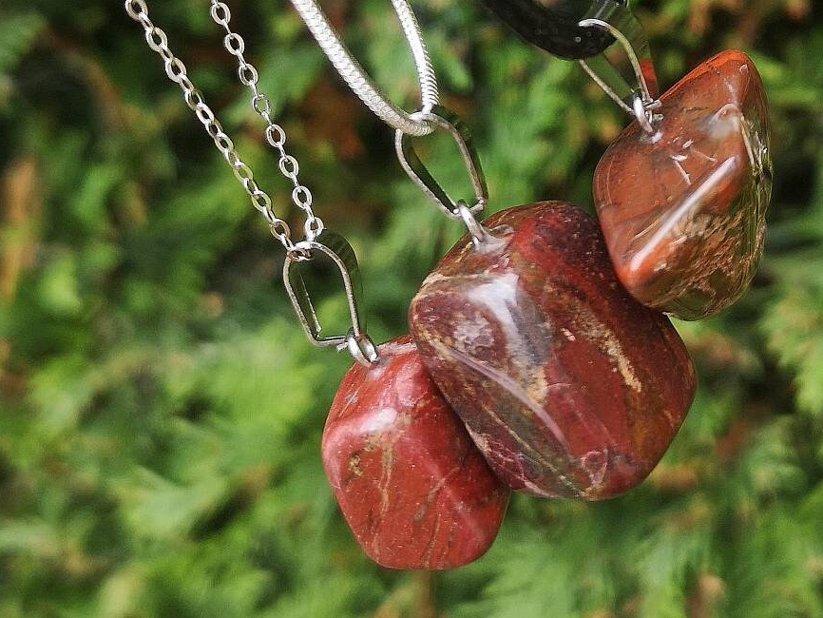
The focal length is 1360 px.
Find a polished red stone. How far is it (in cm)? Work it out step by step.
Position in the image: (552, 356)
Edges: (469, 239), (638, 481)
Size in pixels = sqrt((638 - 469)^2 + (481 - 239)^2) = 295 px
True size: about 2.1 cm
Depth = focal length * true size / size in pixels = 1360 * 2.1 / 295 = 9.7 cm
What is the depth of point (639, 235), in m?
0.094
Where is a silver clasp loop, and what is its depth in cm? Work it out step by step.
Position in the image: (430, 182)
Edges: (419, 110), (477, 240)
Size in pixels = sqrt((477 - 419)^2 + (240 - 110)^2) = 142 px
True size: about 1.1 cm
Depth = focal length * true size / size in pixels = 1360 * 1.1 / 142 = 10.5 cm
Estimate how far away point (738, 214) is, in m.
0.095
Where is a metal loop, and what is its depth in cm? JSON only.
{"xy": [348, 280], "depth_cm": 10.3}
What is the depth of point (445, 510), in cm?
10.0
